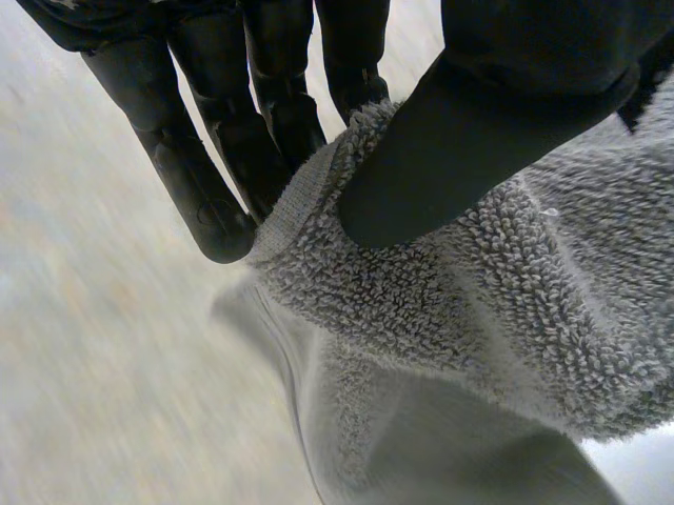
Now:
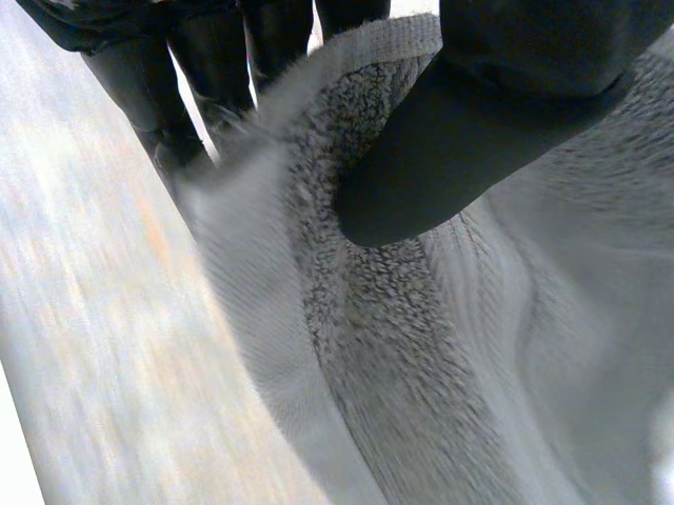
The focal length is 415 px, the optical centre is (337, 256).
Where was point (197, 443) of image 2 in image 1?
[33, 402]
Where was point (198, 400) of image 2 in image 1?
[36, 360]
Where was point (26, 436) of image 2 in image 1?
out of view
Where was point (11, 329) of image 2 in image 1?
out of view
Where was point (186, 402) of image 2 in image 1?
[23, 363]
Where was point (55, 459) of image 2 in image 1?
out of view
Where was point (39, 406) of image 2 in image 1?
out of view
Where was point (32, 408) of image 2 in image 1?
out of view
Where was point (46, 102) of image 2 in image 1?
out of view
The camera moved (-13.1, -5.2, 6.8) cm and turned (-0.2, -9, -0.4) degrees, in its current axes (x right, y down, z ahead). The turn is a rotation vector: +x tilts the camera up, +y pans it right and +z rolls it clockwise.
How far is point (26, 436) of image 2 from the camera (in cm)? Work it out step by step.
In image 1: out of view, so can't triangulate
Depth by eye ≈ 50.2 cm
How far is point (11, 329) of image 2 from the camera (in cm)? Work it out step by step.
In image 1: out of view, so can't triangulate
Depth by eye ≈ 52.1 cm
